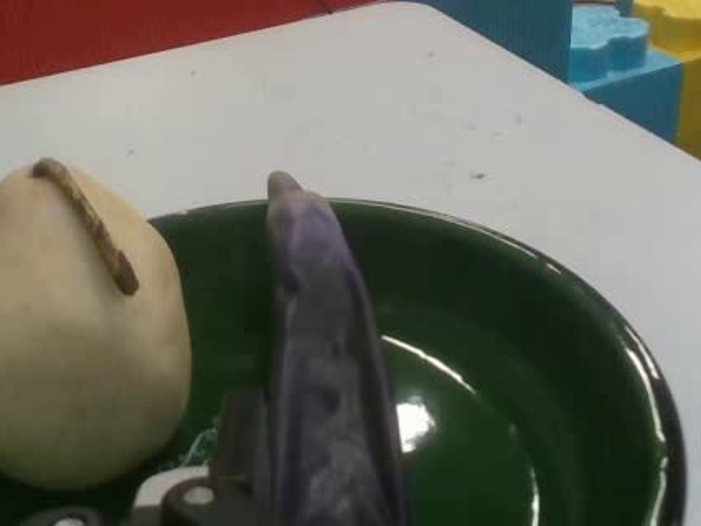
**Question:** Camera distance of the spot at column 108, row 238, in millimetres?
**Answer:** 251 millimetres.

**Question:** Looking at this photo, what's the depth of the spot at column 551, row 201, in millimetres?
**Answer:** 414 millimetres.

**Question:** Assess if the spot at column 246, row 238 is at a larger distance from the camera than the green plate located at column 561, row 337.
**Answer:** Yes.

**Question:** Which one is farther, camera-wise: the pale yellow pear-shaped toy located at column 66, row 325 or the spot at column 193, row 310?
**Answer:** The spot at column 193, row 310.

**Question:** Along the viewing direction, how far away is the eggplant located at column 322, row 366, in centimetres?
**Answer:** 27.0 centimetres.

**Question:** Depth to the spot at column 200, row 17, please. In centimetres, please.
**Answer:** 83.7 centimetres.

